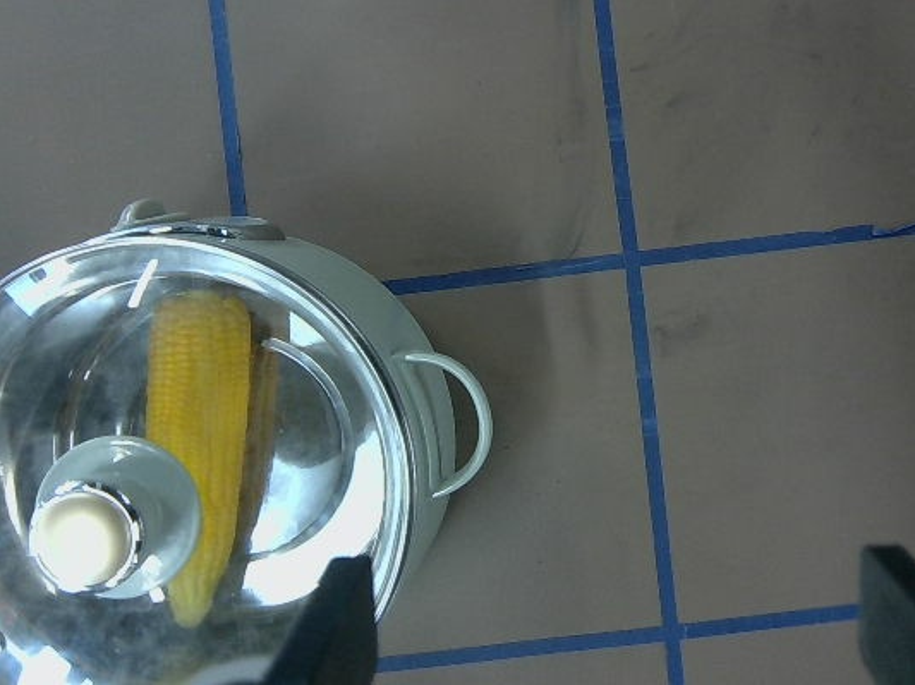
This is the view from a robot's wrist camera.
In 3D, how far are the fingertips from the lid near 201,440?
32.2 centimetres
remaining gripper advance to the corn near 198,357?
25.1 centimetres
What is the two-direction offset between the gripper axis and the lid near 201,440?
Left by 19.5 centimetres; down by 5.2 centimetres
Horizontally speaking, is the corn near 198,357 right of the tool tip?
No
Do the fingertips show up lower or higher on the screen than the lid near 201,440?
Lower
